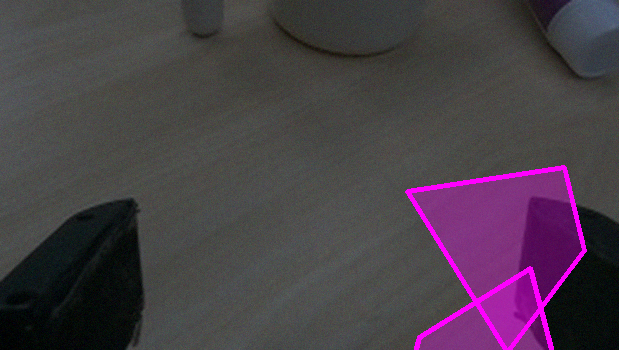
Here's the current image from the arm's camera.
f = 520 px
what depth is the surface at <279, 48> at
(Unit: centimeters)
22.4 cm.
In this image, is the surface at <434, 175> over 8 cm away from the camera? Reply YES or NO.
YES.
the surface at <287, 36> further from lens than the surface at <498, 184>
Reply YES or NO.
YES.
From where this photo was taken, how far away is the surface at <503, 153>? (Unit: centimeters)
19.8 cm.
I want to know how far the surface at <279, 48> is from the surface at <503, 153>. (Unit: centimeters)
10.1 cm.
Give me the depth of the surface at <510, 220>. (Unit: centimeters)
17.7 cm.
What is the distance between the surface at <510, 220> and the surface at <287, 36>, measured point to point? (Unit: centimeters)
12.2 cm.
